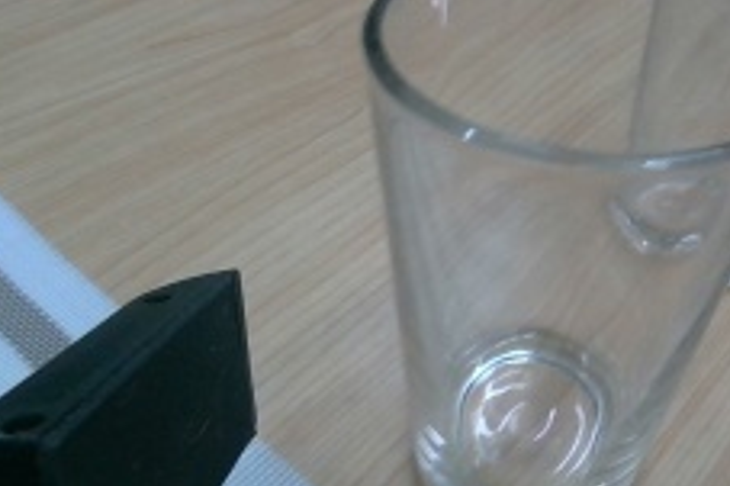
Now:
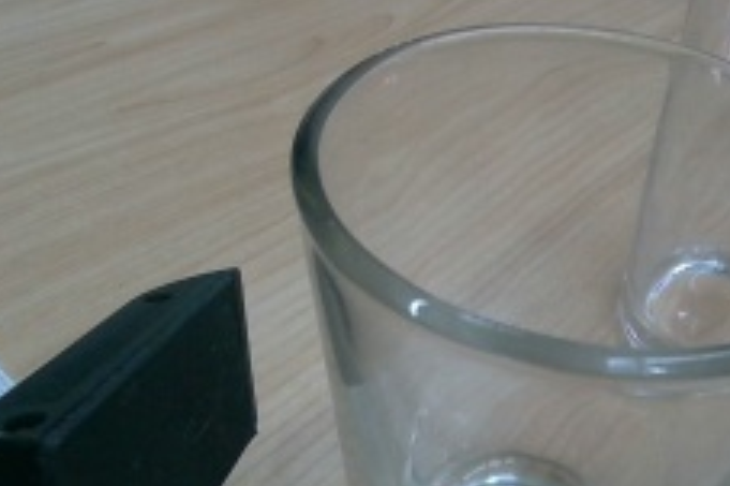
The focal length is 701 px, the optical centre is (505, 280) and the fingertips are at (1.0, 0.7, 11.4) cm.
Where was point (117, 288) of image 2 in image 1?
[169, 204]
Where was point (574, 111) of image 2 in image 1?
[573, 36]
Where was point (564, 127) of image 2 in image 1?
[564, 51]
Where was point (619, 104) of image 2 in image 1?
[613, 28]
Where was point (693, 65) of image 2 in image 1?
out of view
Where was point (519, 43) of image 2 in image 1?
out of view
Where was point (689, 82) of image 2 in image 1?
out of view
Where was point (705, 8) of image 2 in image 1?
out of view
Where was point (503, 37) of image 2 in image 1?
out of view
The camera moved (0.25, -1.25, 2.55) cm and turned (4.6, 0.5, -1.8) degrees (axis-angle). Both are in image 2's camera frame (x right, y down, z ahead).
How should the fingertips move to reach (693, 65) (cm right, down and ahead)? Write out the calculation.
Match in image 1: out of view, so can't triangulate
Depth by eye ≈ 10.5 cm
Right of the camera = (x - centre x) * depth / focal length = (693 - 505) * 10.5 / 701 = 2.8 cm
Down from the camera = (y - centre y) * depth / focal length = (65 - 280) * 10.5 / 701 = -3.2 cm
From the fingertips = (right, down, depth) - fingertips = (2.8, -3.2, 10.5) - (1.0, 0.7, 11.4) = (1.8, -3.9, -0.9) cm
Between the fingers? no
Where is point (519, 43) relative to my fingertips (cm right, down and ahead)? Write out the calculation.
Match in image 1: out of view, so can't triangulate
Depth by eye ≈ 10.3 cm
Right of the camera = (x - centre x) * depth / focal length = (519 - 505) * 10.3 / 701 = 0.2 cm
Down from the camera = (y - centre y) * depth / focal length = (43 - 280) * 10.3 / 701 = -3.5 cm
From the fingertips = (right, down, depth) - fingertips = (0.2, -3.5, 10.3) - (1.0, 0.7, 11.4) = (-0.8, -4.2, -1.1) cm
Between the fingers? no
